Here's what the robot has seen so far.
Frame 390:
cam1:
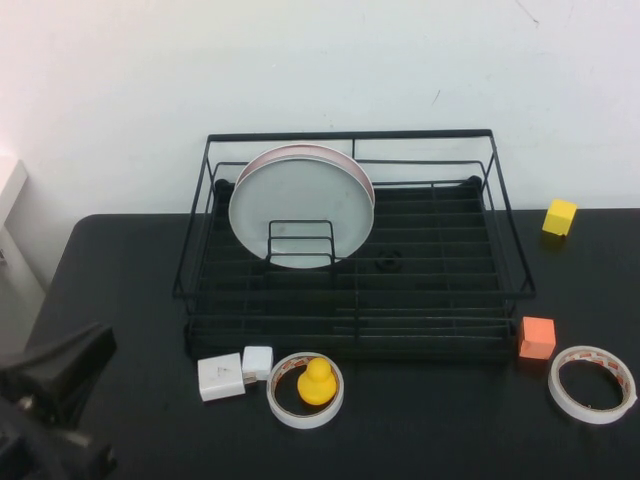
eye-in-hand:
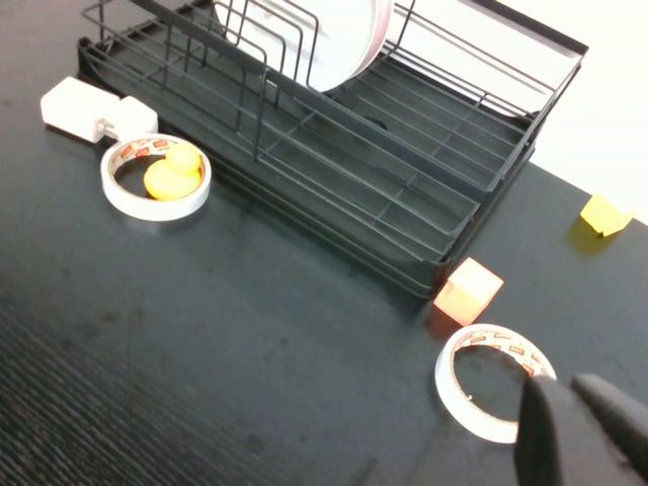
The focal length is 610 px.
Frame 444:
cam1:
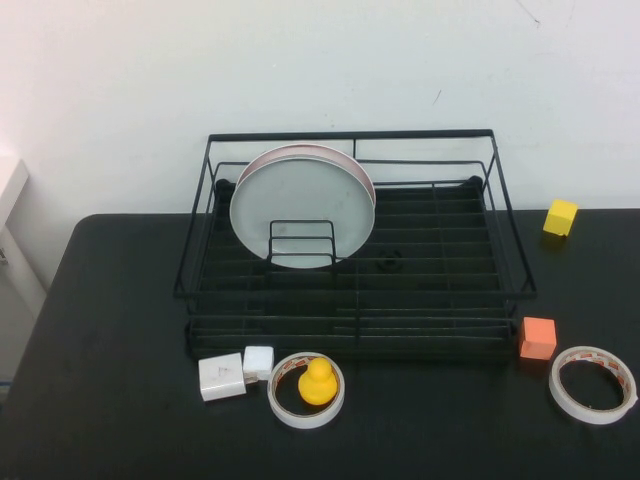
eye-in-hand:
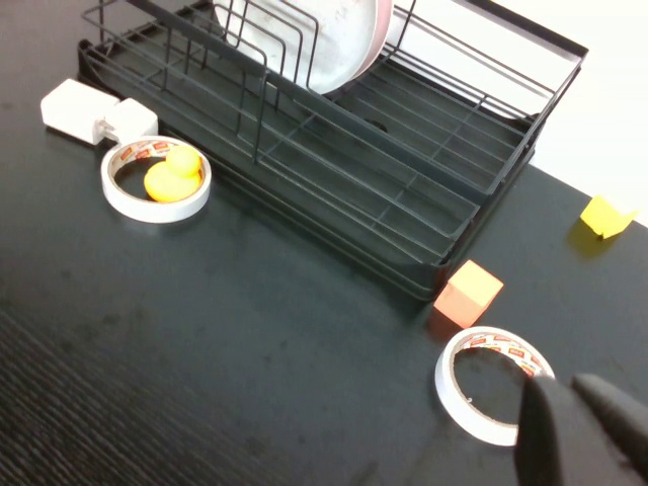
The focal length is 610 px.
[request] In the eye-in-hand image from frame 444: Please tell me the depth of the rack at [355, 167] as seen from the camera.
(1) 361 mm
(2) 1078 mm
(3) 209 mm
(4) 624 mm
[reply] (4)
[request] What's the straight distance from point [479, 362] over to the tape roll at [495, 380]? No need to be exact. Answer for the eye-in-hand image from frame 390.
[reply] 18 mm.
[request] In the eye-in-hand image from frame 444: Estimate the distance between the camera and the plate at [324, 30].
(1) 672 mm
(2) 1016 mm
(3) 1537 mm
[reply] (1)
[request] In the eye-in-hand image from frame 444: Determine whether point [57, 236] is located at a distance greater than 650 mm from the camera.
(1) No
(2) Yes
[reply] (1)
